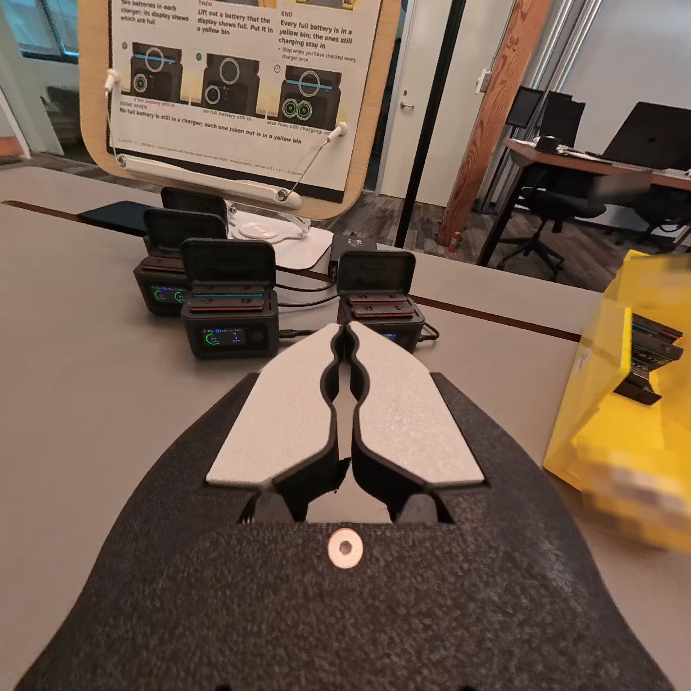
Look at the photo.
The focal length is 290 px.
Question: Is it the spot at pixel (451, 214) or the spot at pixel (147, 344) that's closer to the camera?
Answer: The spot at pixel (147, 344).

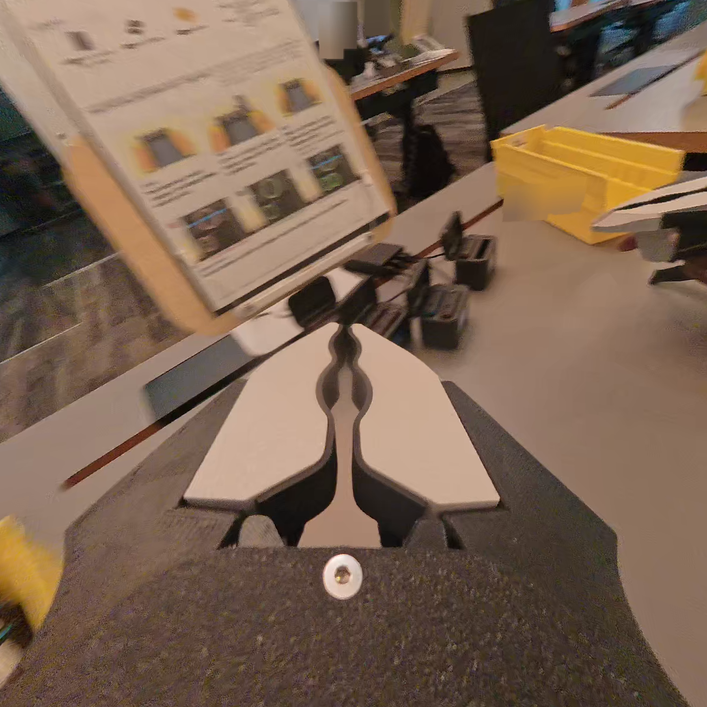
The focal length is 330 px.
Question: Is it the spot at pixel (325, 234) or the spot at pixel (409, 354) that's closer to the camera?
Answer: The spot at pixel (409, 354).

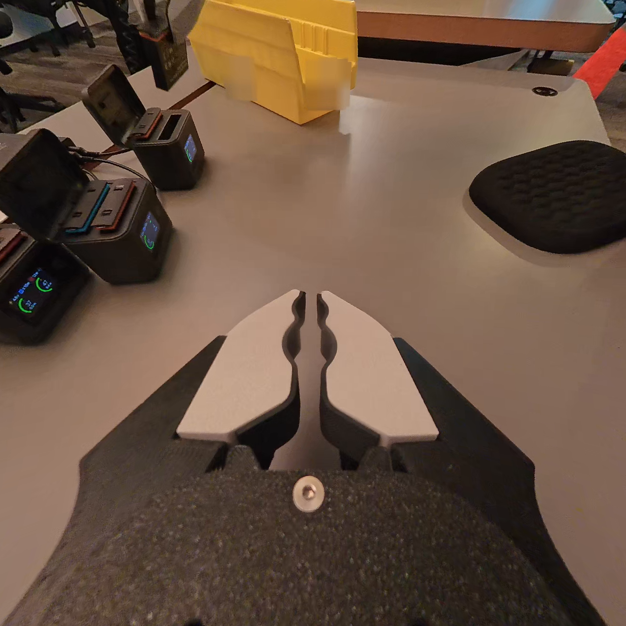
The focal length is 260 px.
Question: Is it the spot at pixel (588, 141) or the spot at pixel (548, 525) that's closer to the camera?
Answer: The spot at pixel (548, 525).

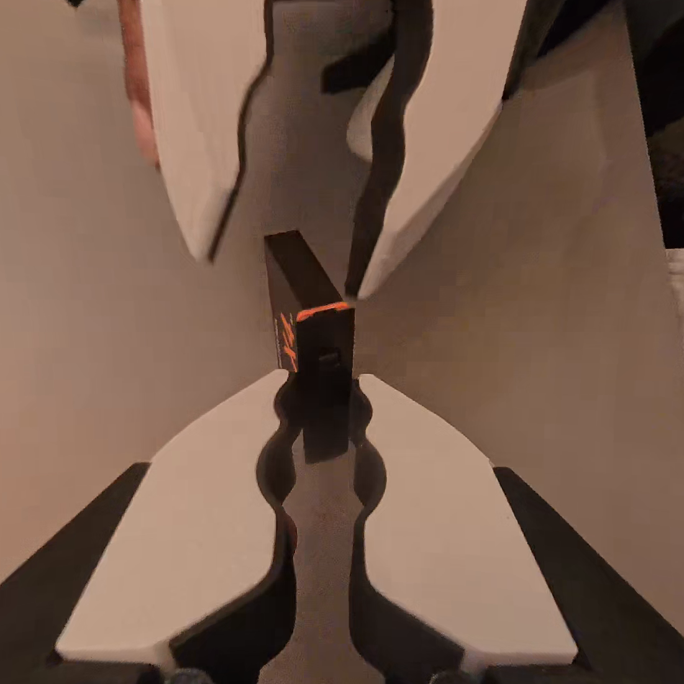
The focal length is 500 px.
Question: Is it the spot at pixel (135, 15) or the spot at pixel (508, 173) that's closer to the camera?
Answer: The spot at pixel (135, 15).

